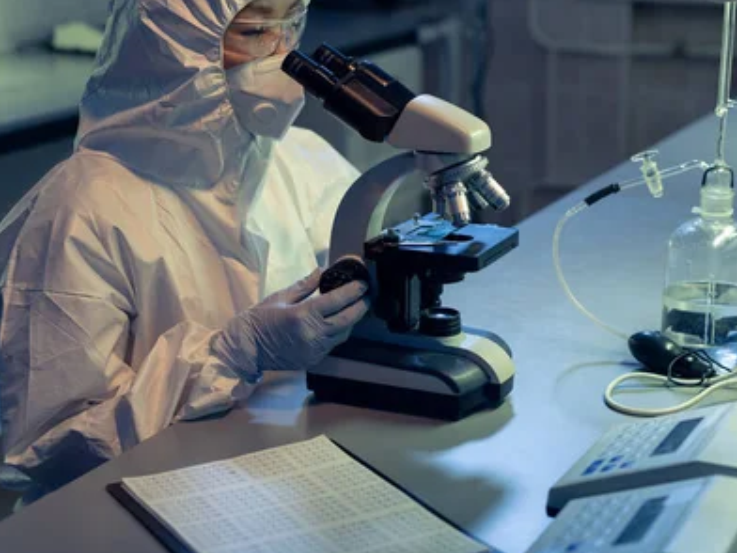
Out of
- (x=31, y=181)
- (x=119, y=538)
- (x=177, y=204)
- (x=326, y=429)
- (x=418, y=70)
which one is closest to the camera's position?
(x=119, y=538)

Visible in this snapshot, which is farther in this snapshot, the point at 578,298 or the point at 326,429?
the point at 578,298

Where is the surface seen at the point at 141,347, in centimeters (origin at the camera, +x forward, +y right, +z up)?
(177, -30, -9)

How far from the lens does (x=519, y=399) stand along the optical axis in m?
1.59

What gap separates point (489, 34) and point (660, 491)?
158 inches

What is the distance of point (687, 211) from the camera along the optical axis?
7.93 feet

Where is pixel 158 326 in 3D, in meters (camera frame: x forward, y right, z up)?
(1.79, -0.28, -0.07)

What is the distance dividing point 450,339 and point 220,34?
1.81 feet

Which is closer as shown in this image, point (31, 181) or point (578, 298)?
point (578, 298)

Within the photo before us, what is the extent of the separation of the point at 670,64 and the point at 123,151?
3276 millimetres

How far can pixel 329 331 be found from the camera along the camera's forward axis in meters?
1.55

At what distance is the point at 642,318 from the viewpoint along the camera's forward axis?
187 cm

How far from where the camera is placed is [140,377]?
1620 millimetres

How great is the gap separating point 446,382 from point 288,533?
0.33m

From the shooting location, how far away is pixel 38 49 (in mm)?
4052

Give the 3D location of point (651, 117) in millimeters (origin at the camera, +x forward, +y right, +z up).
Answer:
(4855, 1023, 574)

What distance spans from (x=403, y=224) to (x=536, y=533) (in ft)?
1.58

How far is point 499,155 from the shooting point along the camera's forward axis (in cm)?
516

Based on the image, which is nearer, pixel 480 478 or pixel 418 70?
pixel 480 478

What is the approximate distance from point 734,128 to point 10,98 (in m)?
1.75

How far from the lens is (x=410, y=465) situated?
4.65 ft

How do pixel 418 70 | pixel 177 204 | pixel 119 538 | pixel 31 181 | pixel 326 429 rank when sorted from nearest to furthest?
pixel 119 538
pixel 326 429
pixel 177 204
pixel 31 181
pixel 418 70

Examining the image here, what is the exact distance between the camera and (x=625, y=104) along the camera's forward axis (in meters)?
4.85
